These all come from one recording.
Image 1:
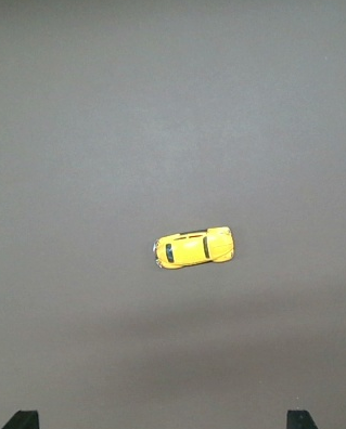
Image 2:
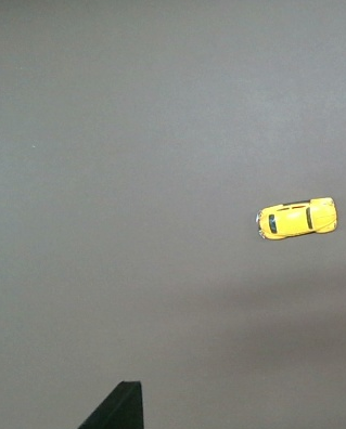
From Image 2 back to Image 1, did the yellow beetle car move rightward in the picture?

No

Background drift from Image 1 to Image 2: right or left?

Right

